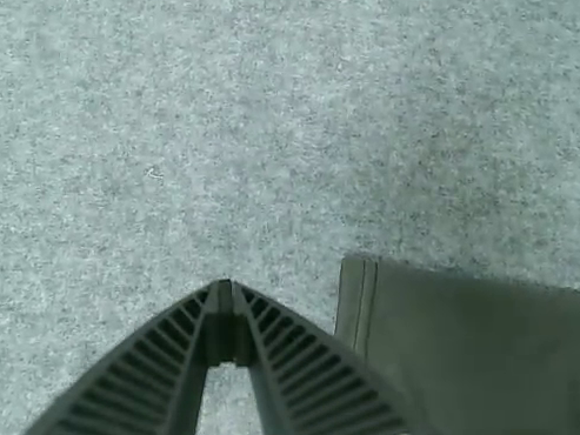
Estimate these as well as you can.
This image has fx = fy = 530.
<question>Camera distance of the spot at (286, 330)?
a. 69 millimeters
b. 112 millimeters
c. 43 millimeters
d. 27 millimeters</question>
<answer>b.</answer>
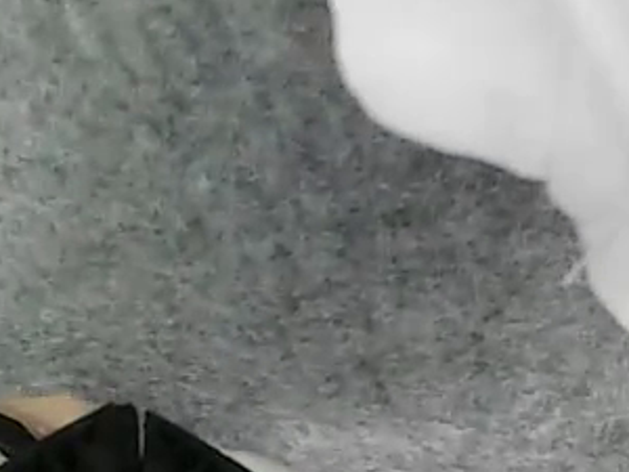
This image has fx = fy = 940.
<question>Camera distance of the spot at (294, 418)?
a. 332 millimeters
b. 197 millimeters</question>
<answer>b.</answer>
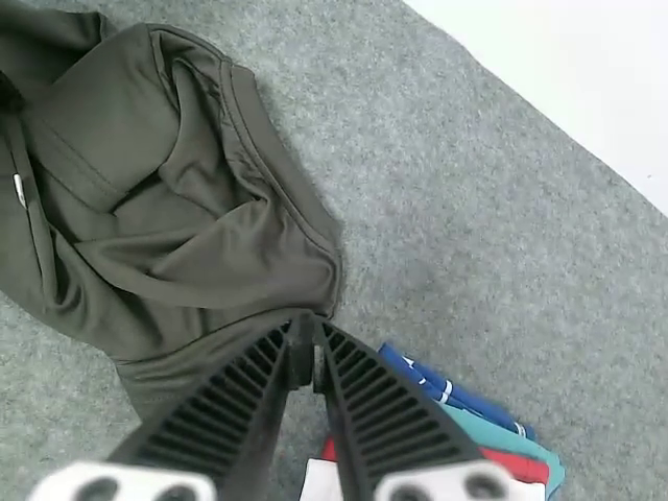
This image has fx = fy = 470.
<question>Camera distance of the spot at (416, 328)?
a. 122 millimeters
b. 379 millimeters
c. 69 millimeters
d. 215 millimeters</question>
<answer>b.</answer>
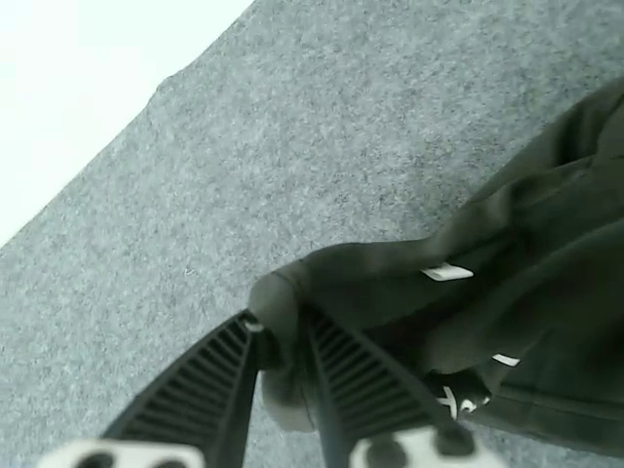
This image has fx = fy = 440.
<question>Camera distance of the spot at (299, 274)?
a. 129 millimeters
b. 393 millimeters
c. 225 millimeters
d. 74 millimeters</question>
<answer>a.</answer>
